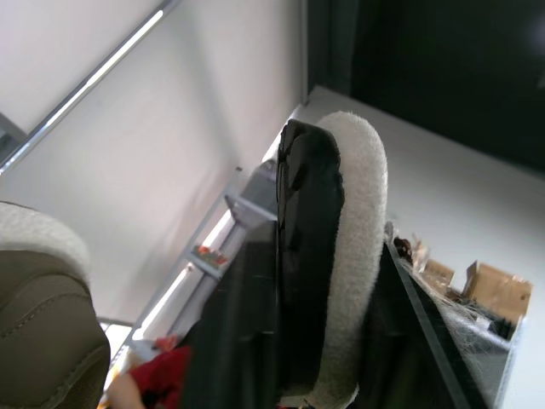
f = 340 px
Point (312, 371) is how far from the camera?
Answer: 66 mm.
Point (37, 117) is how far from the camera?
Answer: 950 mm.
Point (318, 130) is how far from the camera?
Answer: 77 mm.
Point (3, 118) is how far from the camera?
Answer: 885 mm.
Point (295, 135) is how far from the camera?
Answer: 85 mm.
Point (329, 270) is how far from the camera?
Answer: 63 mm.
